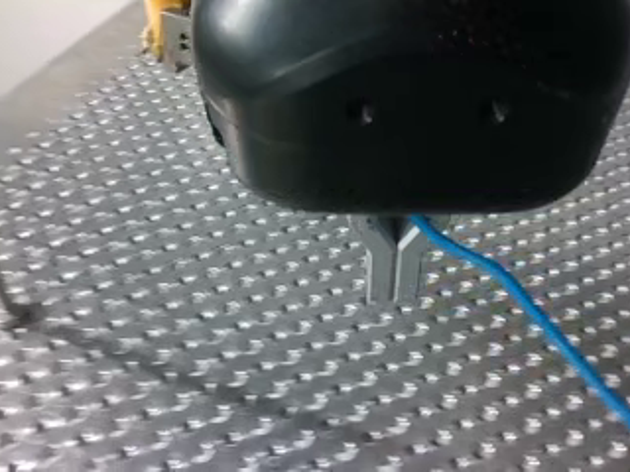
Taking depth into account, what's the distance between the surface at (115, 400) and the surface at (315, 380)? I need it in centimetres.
9.5 cm

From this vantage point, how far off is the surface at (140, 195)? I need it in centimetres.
39.0 cm

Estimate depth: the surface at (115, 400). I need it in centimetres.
28.5 cm

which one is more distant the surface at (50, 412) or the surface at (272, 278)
The surface at (272, 278)

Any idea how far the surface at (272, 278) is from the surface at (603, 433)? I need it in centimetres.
18.9 cm

